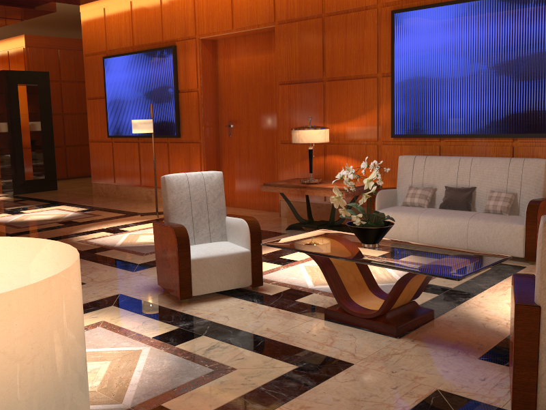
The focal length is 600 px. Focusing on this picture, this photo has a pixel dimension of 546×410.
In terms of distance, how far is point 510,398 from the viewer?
9.46 ft

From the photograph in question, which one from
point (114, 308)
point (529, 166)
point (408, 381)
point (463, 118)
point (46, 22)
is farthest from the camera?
point (46, 22)

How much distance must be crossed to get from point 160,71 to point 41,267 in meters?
9.43

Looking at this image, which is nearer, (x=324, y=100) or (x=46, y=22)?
(x=324, y=100)

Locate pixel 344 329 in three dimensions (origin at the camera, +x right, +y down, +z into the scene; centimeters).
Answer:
(47, 83, 404)

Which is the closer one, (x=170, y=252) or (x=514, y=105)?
(x=170, y=252)

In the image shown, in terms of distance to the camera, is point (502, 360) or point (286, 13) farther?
point (286, 13)

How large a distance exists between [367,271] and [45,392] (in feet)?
13.4

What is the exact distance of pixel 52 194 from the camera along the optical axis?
39.8 feet

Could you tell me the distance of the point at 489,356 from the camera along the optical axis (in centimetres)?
356

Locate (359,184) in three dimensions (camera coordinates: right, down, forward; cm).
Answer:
(101, -24, 708)

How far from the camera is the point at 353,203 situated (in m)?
4.40

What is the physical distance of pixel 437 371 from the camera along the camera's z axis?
336 cm

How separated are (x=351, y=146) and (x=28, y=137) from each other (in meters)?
9.74

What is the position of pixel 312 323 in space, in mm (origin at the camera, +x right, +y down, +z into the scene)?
(271, 812, 4179)

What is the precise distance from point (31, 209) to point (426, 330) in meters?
7.94

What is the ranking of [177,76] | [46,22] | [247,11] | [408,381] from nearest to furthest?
[408,381]
[247,11]
[177,76]
[46,22]

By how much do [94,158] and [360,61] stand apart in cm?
613

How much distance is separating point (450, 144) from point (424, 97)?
23.8 inches

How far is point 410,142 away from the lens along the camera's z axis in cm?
710

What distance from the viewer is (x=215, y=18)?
8881 mm

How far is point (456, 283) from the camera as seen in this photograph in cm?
508

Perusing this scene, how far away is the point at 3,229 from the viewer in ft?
26.7
